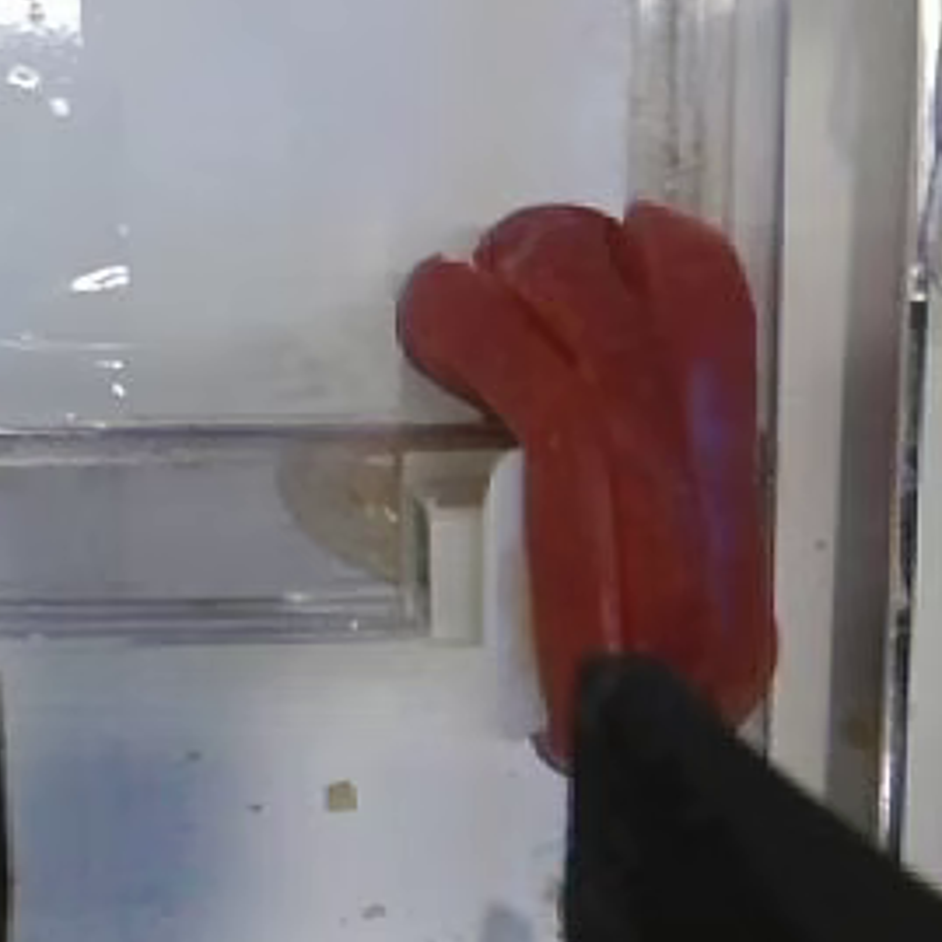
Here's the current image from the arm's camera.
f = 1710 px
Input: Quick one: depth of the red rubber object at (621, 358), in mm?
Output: 221
